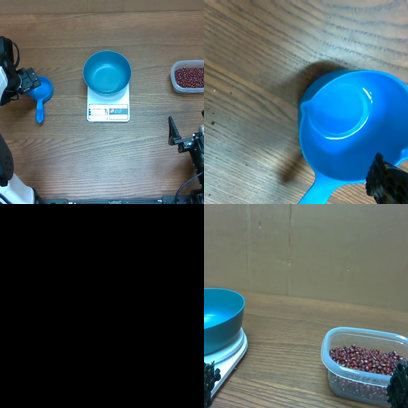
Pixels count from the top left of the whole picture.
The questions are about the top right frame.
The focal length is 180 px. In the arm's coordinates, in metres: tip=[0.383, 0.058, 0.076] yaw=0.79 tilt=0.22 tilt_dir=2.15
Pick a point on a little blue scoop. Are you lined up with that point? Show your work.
Little blue scoop: at (358, 125)
Where the gripper would land: (279, 117)
Gap right in the picture ≈ 0.076 m
Gap up in the picture ≈ -0.008 m
Picture right, in the arm's axes = (cos(yaw), sin(yaw)) = (cos(0.79), sin(0.79)) = (0.704, 0.710)
Picture up, in the arm's axes = (-sin(yaw), cos(yaw)) = (-0.710, 0.704)
Move = gap right · picture right + gap up · picture up = 0.076 · (0.704, 0.710) + (-0.008) · (-0.710, 0.704) = (0.059, 0.048) m
New position = tip + move = (0.383, 0.058) + (0.059, 0.048) = (0.442, 0.106) m
Length of the move = √(0.059² + 0.048²) = 0.076 m
Lined up (within 0.02 m)? 0.076 ≥ 0.02, so no
